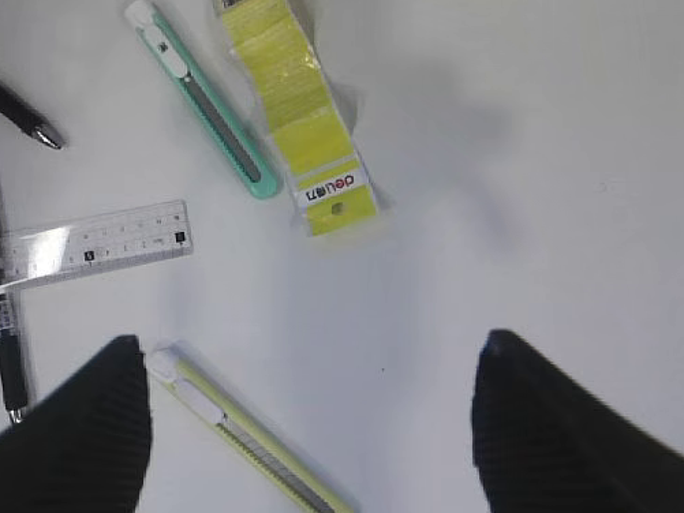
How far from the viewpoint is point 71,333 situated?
0.360 metres

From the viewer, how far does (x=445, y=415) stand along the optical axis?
331mm

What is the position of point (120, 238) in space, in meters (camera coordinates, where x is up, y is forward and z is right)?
(0.010, 0.355, -0.119)

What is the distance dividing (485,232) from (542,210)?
0.094ft

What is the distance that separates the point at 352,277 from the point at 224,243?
70 millimetres

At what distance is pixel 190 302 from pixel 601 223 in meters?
0.207

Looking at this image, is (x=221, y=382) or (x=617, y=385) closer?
(x=617, y=385)

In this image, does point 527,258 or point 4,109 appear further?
point 4,109

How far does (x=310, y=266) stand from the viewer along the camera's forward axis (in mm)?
342

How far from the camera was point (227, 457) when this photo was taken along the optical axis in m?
0.346

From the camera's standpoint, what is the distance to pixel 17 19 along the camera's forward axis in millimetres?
369

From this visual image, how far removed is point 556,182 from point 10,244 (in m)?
0.287

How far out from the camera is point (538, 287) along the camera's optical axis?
1.068 ft

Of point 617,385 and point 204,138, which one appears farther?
point 204,138

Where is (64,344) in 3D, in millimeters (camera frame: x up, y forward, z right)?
(-47, 360, -149)

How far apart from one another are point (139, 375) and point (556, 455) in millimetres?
66

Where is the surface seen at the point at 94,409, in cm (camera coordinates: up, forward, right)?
(-2.1, 9.3, -3.4)

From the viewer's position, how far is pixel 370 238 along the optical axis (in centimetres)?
33.8

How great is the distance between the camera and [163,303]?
353mm

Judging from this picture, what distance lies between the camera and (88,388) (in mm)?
96

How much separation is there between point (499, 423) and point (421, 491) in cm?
24.0
